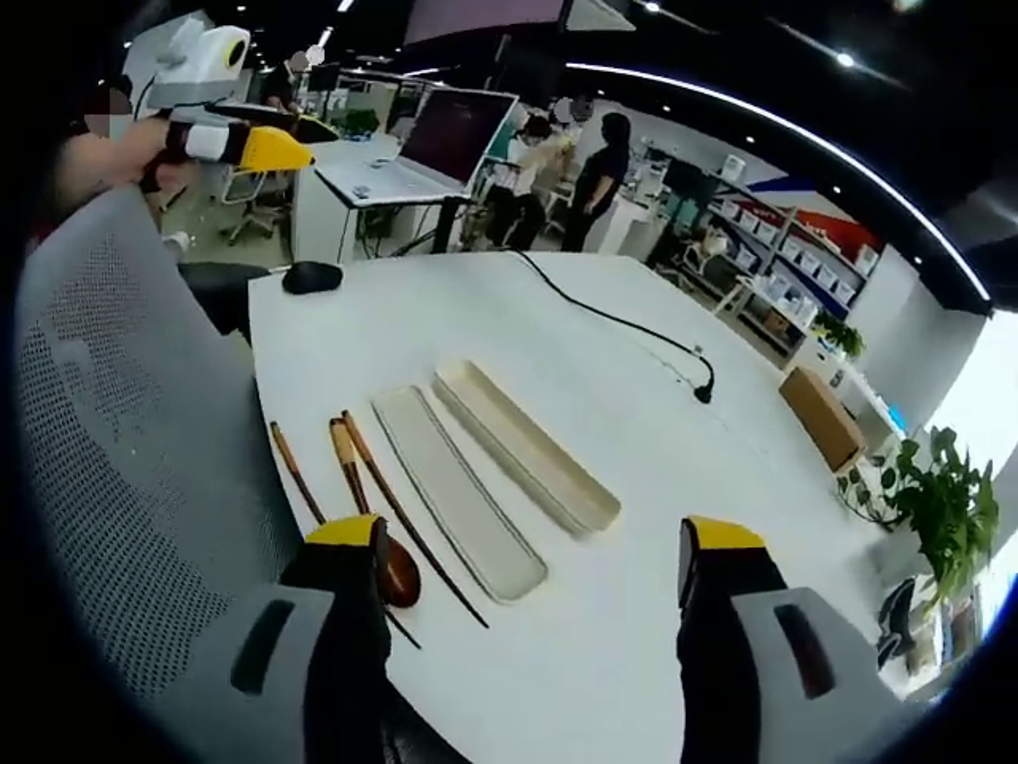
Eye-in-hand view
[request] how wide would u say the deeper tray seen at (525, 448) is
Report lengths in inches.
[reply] Around 2.3 in, I'd say.
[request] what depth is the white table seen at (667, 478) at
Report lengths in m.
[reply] About 0.379 m from the camera.
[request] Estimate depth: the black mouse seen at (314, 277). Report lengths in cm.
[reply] Looks like 42.4 cm.
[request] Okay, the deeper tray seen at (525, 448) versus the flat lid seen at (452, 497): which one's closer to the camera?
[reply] The flat lid, by the look of it.
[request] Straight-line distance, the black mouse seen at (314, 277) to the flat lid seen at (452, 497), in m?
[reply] Straight line: 0.389 m.
